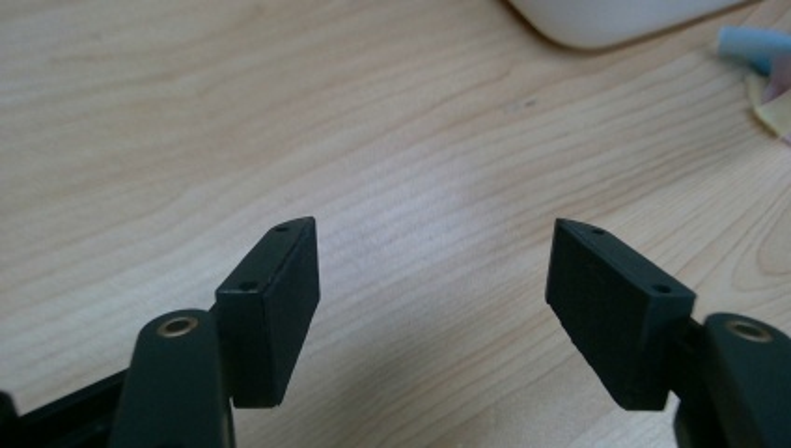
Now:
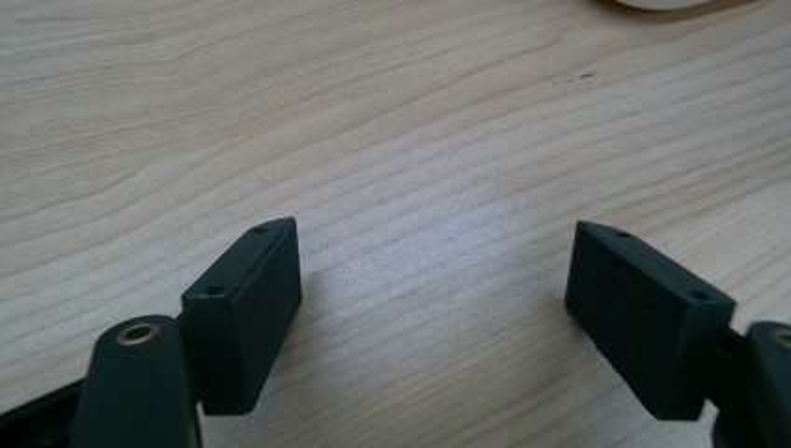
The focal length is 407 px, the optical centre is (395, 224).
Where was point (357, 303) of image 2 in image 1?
[365, 289]
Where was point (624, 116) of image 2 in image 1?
[557, 137]
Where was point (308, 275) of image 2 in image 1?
[325, 272]
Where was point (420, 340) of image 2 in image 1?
[412, 313]
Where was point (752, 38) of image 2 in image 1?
[653, 70]
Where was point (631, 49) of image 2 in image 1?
[564, 80]
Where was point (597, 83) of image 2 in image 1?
[538, 109]
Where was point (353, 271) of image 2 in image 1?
[360, 266]
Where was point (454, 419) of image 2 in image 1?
[438, 365]
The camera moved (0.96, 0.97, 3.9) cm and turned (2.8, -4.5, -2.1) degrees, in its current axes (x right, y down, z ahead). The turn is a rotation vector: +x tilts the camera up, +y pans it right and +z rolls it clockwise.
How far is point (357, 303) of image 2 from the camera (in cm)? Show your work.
Match in image 1: (365, 289)
Lens distortion: small
Corrected for the turn = (365, 289) rotated by (-2.8, 4.5, 2.1) degrees = (394, 309)
Parallax in x = 394 - 357 = 37 px
Pixels from centre = 394 - 395 = -1 px
Depth = (focal length × move right - pixels from centre × move ahead) / parallax = (407 × 0.96 - (-1) × 3.9) / 37 = (390.72 - (-3.9)) / 37 = 394.62 / 37 = 10.7 cm
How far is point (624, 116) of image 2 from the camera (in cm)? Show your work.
Match in image 1: (557, 137)
Lens distortion: small
Corrected for the turn = (557, 137) rotated by (-2.8, 4.5, 2.1) degrees = (596, 162)
Parallax in y = 162 - 116 = 46 px
Pixels from centre = 162 - 224 = -62 px
Depth = (focal length × move down - pixels from centre × move ahead) / parallax = (407 × 0.97 - (-62) × 3.9) / 46 = (394.79 - (-241.8)) / 46 = 636.59 / 46 = 13.8 cm
